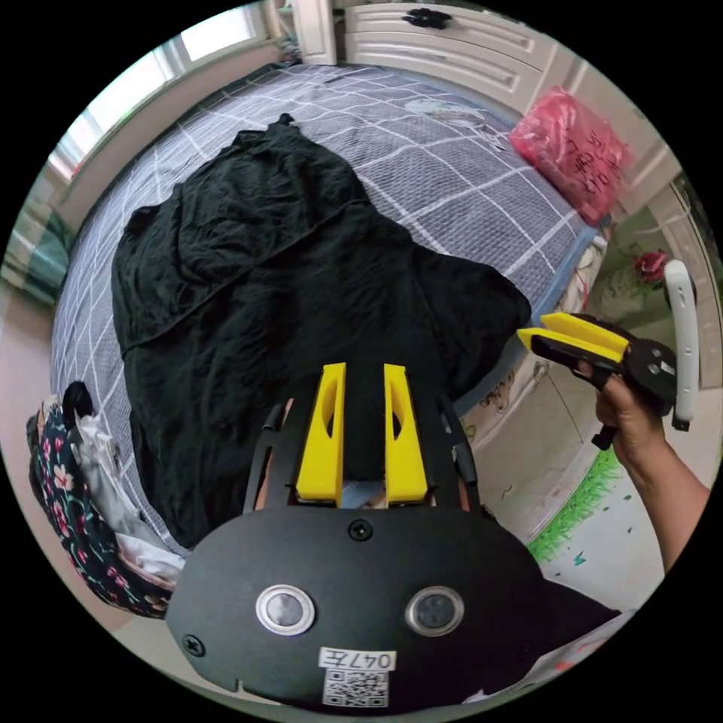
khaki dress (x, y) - not in this picture
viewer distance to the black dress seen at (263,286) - 24cm
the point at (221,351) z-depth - 24cm
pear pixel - not in the image
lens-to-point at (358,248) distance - 25cm
